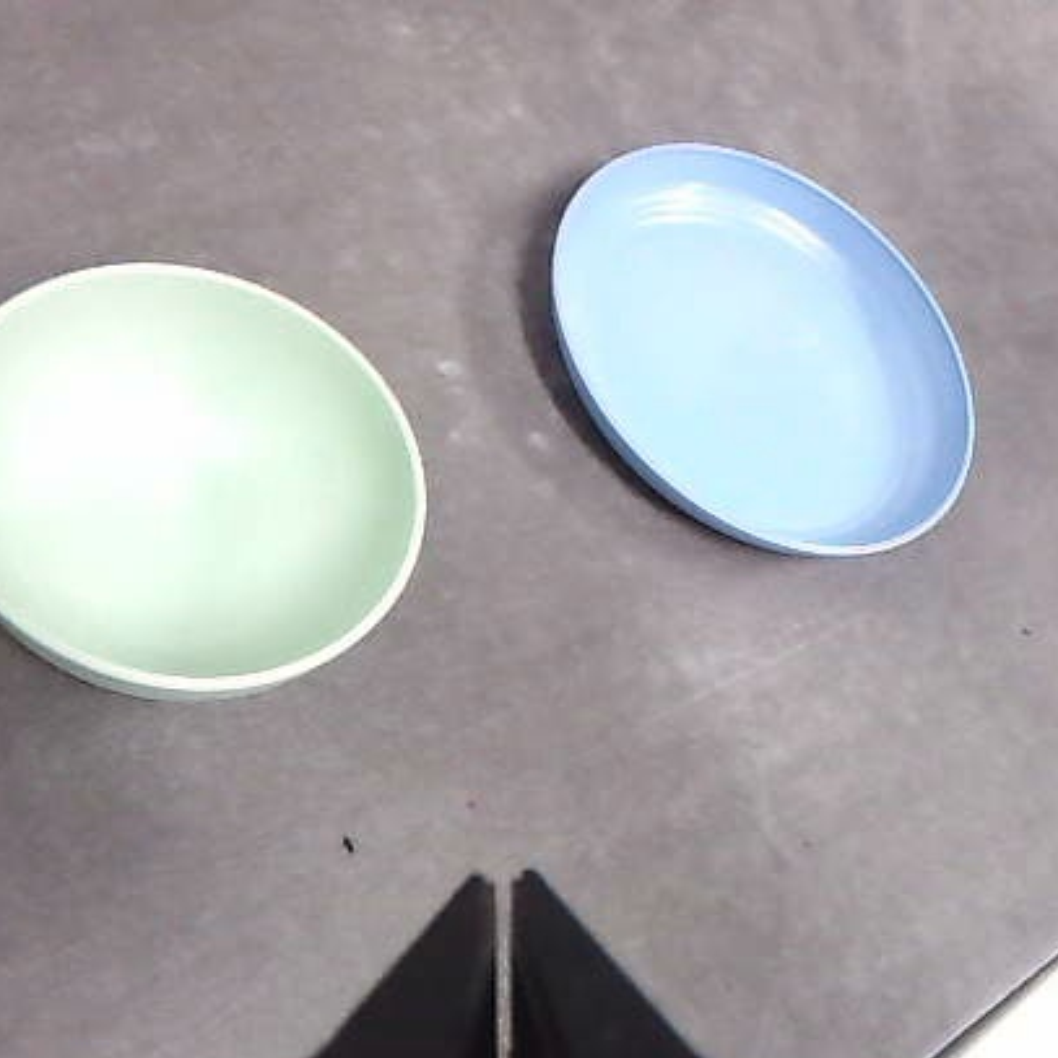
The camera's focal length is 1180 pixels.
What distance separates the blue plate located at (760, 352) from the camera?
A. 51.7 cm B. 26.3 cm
A
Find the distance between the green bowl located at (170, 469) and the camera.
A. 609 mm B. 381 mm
B
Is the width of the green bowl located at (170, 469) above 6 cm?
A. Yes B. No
A
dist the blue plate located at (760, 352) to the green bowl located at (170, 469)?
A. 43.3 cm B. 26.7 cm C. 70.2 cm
B
